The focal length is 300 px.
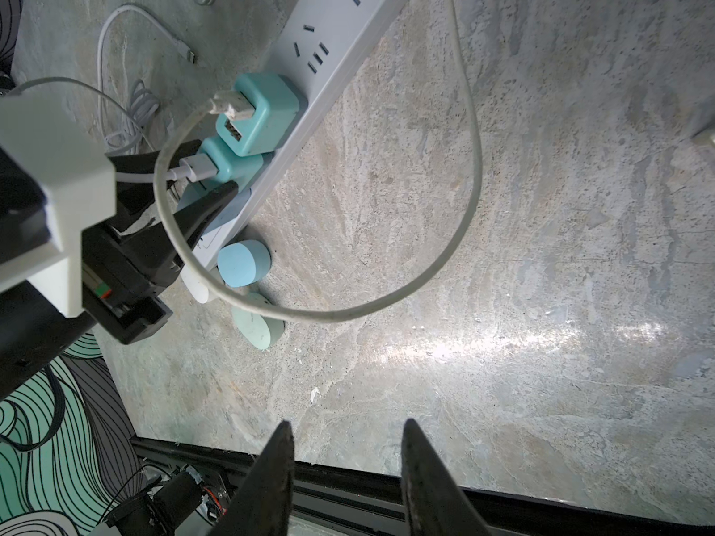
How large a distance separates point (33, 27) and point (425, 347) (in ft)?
2.293

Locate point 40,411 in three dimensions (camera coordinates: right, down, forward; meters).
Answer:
(-0.643, 0.272, 0.576)

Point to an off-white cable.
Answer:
(477, 171)

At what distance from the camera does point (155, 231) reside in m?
0.163

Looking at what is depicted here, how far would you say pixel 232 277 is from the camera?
0.298 m

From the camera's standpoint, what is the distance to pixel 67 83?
0.417m

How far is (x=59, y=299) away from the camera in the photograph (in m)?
0.131

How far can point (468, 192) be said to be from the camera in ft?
0.662

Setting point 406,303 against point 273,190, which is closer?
point 406,303

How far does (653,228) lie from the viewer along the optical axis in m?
0.165

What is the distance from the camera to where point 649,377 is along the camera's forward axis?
182mm

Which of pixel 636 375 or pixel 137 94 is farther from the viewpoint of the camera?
pixel 137 94

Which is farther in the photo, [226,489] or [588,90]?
[226,489]

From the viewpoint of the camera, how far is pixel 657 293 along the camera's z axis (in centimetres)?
17.1

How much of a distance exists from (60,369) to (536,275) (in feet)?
2.869

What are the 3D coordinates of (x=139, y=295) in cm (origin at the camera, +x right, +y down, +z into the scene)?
(-12.0, 1.4, 15.9)

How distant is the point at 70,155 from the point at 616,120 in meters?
0.234

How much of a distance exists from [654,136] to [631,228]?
43mm
